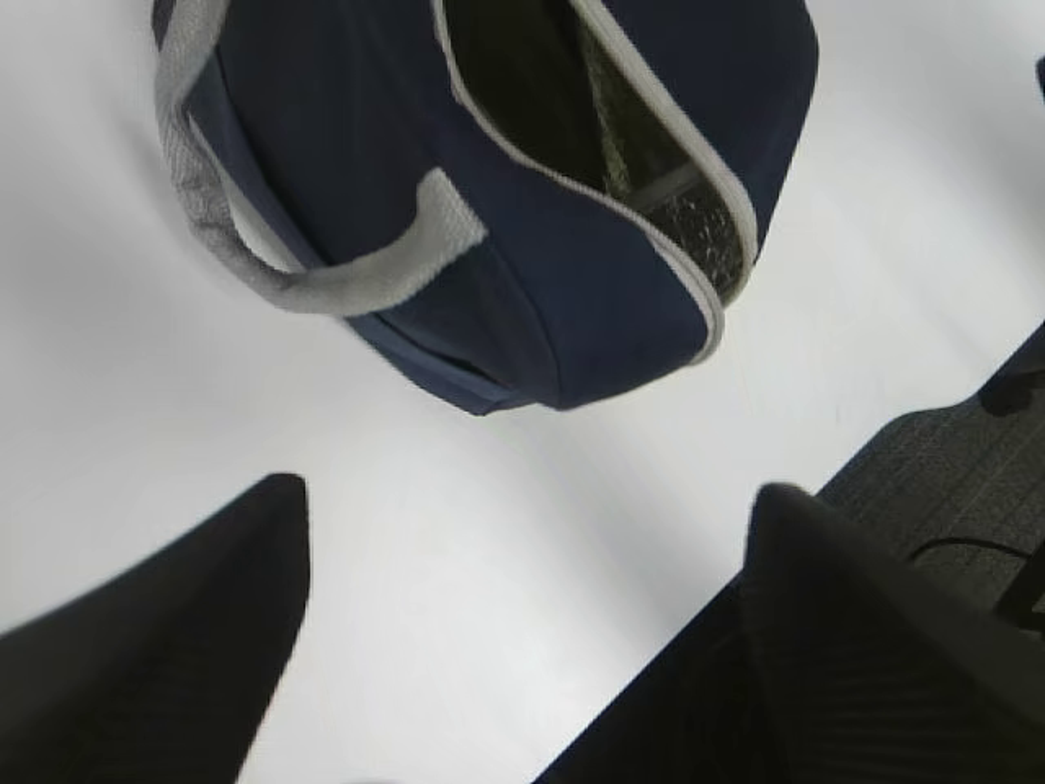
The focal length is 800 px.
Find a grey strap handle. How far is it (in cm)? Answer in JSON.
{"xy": [382, 278], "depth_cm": 23.0}
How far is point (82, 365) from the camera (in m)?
0.349
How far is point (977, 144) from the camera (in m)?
0.438
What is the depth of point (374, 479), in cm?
36.6
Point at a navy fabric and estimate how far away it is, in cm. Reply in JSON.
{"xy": [735, 61], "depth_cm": 24.9}
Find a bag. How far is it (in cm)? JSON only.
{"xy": [528, 188], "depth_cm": 19.7}
